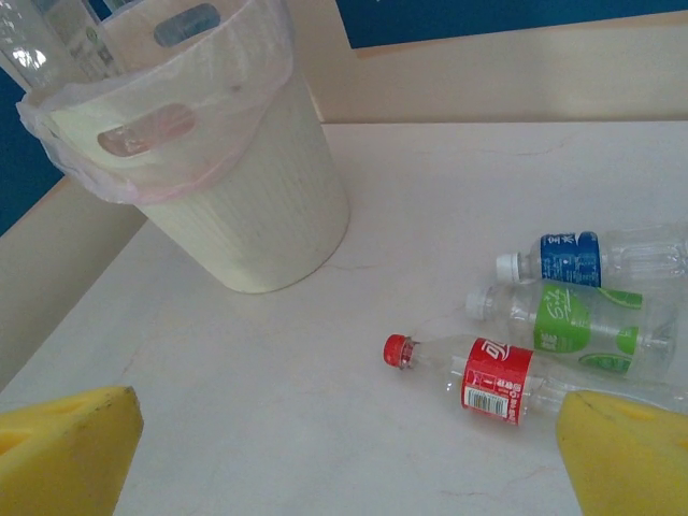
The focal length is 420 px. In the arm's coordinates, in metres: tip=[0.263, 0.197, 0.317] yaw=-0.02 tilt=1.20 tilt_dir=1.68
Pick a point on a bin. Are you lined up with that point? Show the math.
Bin: pixel (215, 161)
Where the gripper would land if it went straight down: below the image
Gap right in the image ≈ -0.157 m
Gap up in the image ≈ 0.281 m
Image right, in the arm's axes = (cos(yaw), sin(yaw)) = (cos(-0.02), sin(-0.02)) = (1.000, -0.020)
Image up, in the arm's axes = (-sin(yaw), cos(yaw)) = (0.020, 1.000)
Move = gap right × image right + gap up × image up = -0.157 × (1.000, -0.020) + 0.281 × (0.020, 1.000) = (-0.151, 0.284) m
New position = tip + move = (0.263, 0.197) + (-0.151, 0.284) = (0.112, 0.481) m
Distance to move = √((-0.151)² + 0.284²) = 0.322 m
Lined up (within 0.02 m)? 0.322 ≥ 0.02, so no
